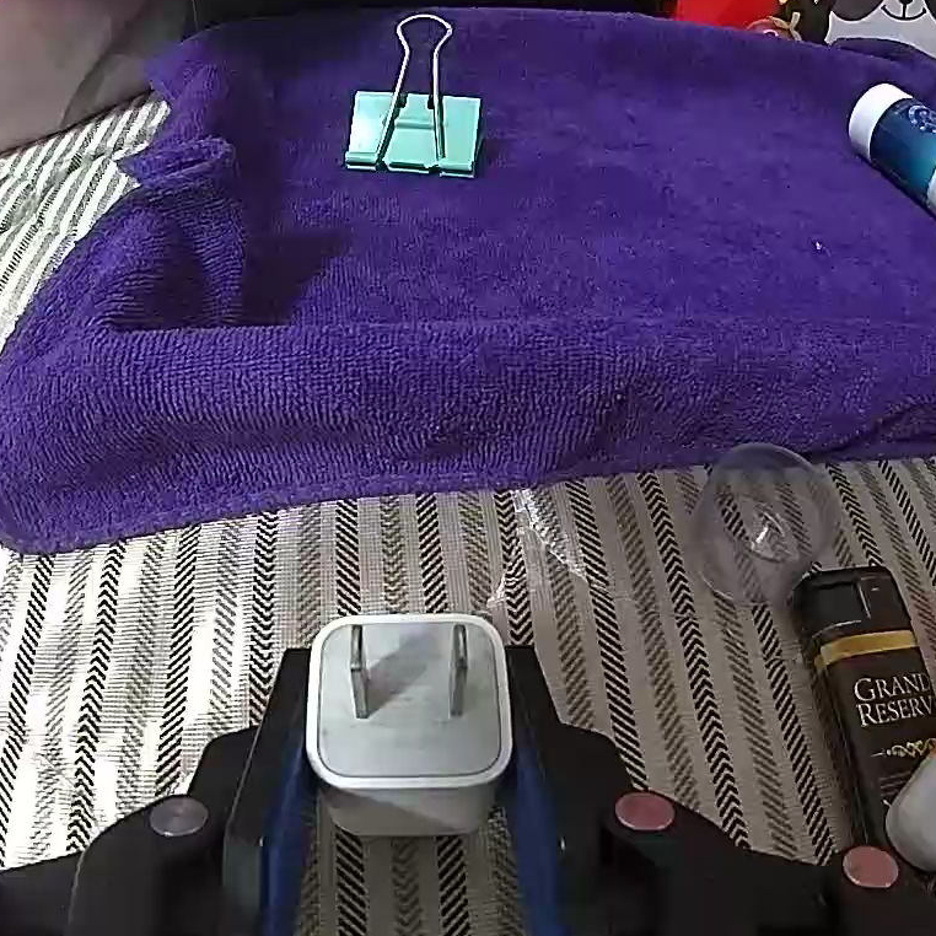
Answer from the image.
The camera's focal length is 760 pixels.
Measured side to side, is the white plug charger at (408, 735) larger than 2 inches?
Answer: no
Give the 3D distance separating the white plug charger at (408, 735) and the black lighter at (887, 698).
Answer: around 3.4 inches
